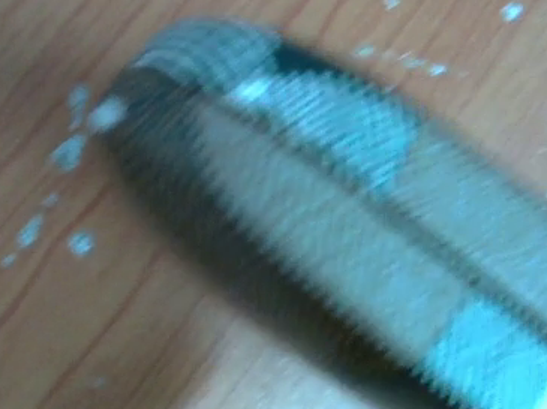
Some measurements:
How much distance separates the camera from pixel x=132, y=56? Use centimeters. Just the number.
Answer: 11.0
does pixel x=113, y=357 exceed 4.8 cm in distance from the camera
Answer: yes
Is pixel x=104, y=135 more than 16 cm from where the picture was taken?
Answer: no
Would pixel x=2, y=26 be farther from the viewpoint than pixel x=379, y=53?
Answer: no
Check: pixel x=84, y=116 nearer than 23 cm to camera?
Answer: yes
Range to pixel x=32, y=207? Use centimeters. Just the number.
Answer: 10.4
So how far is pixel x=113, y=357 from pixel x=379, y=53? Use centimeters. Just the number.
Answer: 8.2
